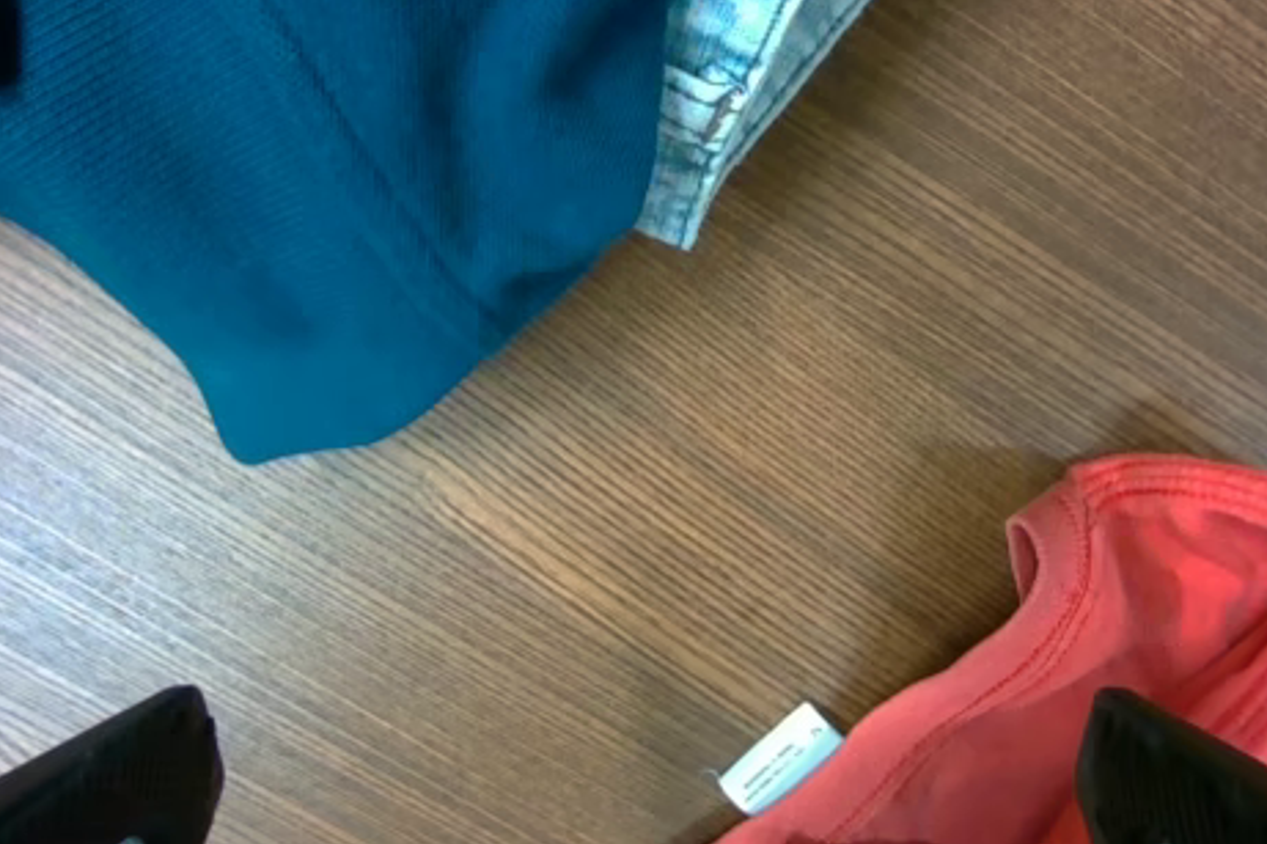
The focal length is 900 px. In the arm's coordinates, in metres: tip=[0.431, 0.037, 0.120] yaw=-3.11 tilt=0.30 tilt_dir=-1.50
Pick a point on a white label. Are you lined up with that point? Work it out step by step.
White label: at (803, 740)
Where the gripper would land: (658, 473)
Offset right in the image ≈ 0.039 m
Offset up in the image ≈ -0.071 m
Image right, in the arm's axes = (cos(yaw), sin(yaw)) = (cos(-3.11), sin(-3.11)) = (-1.000, -0.032)
Image up, in the arm's axes = (-sin(yaw), cos(yaw)) = (0.032, -1.000)
Move = offset right × image right + offset up × image up = 0.039 × (-1.000, -0.032) + (-0.071) × (0.032, -1.000) = (-0.041, 0.070) m
Goal = tip + move = (0.431, 0.037) + (-0.041, 0.070) = (0.390, 0.107) m
Length of the move = √((-0.041)² + 0.070²) = 0.081 m
Lined up (within 0.02 m)? 0.081 ≥ 0.02, so no
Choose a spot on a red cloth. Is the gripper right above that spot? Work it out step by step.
Red cloth: at (1207, 578)
Where the gripper would land: (658, 473)
Offset right in the image ≈ 0.135 m
Offset up in the image ≈ -0.022 m
Image right, in the arm's axes = (cos(yaw), sin(yaw)) = (cos(-3.11), sin(-3.11)) = (-1.000, -0.032)
Image up, in the arm's axes = (-sin(yaw), cos(yaw)) = (0.032, -1.000)
Move = offset right × image right + offset up × image up = 0.135 × (-1.000, -0.032) + (-0.022) × (0.032, -1.000) = (-0.136, 0.018) m
Goal = tip + move = (0.431, 0.037) + (-0.136, 0.018) = (0.295, 0.055) m
Length of the move = √((-0.136)² + 0.018²) = 0.137 m
Lined up (within 0.02 m)? 0.137 ≥ 0.02, so no
